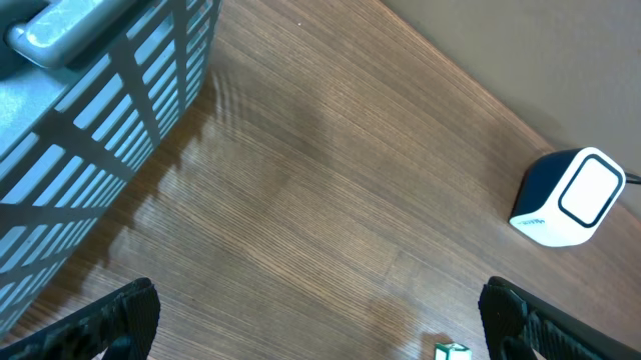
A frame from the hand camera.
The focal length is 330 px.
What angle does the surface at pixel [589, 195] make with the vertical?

73 degrees.

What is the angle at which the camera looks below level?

70 degrees.

